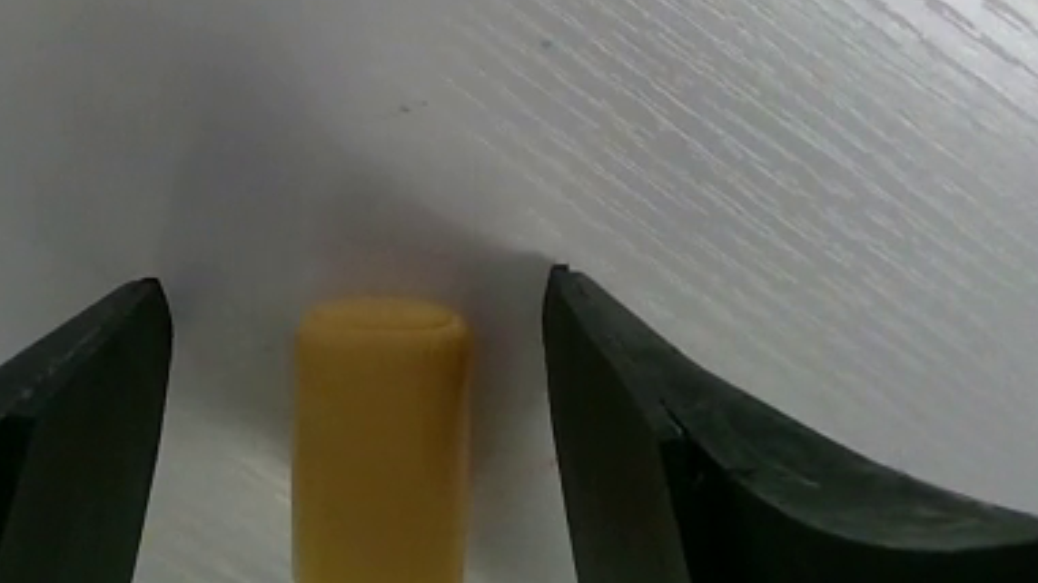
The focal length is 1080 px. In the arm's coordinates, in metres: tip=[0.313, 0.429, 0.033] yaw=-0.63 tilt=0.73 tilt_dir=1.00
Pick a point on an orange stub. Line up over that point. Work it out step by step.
Orange stub: at (382, 363)
Where the gripper would land: (354, 299)
Error right in the image ≈ 0.005 m
Error up in the image ≈ -0.005 m
Image right, in the arm's axes = (cos(yaw), sin(yaw)) = (cos(-0.63), sin(-0.63)) = (0.808, -0.589)
Image up, in the arm's axes = (-sin(yaw), cos(yaw)) = (0.589, 0.808)
Move = error right × image right + error up × image up = 0.005 × (0.808, -0.589) + (-0.005) × (0.589, 0.808) = (0.001, -0.007) m
Target = tip + move = (0.313, 0.429) + (0.001, -0.007) = (0.314, 0.422) m
Length of the move = √(0.001² + (-0.007)²) = 0.007 m
Already lined up (within 0.02 m)? 0.007 < 0.02, so yes
